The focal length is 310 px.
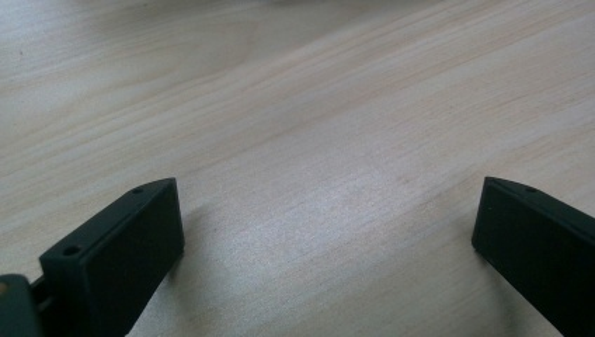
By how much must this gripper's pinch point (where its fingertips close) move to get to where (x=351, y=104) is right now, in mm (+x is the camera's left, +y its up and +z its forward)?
(-12, 33, 10)

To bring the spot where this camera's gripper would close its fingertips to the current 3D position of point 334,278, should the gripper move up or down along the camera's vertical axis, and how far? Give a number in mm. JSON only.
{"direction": "down", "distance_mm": 26}

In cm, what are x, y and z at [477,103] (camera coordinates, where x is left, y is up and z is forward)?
(-7.5, 2.7, 12.5)

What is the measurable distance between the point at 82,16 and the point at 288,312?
161 millimetres

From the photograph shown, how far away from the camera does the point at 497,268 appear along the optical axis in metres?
0.08

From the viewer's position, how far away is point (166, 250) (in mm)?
77

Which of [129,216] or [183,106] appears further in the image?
[183,106]

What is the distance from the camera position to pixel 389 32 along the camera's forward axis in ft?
0.47

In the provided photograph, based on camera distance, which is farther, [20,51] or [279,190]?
[20,51]

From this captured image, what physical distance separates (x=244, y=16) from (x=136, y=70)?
0.06 metres

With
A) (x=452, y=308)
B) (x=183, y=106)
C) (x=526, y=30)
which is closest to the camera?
(x=452, y=308)

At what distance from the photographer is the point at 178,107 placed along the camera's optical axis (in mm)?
120

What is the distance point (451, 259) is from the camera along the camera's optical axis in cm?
9.6

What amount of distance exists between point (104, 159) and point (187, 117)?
0.107 ft

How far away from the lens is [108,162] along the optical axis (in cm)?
10.8

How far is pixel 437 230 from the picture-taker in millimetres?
100

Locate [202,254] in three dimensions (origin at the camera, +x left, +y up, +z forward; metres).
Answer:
(0.030, -0.027, 0.096)

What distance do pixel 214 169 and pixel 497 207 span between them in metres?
0.09

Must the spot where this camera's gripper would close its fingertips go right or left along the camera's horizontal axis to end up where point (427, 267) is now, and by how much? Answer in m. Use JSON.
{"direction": "right", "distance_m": 0.031}

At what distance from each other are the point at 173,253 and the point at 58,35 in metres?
0.12

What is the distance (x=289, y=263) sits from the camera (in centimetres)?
9.5

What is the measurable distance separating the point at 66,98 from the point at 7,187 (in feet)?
0.13

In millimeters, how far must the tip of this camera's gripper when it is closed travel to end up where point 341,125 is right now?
26

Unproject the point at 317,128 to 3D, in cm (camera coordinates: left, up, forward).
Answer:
(-0.8, 1.6, 11.7)

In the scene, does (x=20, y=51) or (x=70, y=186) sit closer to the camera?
(x=70, y=186)

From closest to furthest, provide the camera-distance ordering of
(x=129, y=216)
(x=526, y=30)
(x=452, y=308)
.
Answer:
(x=129, y=216)
(x=452, y=308)
(x=526, y=30)

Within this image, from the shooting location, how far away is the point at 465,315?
0.09m
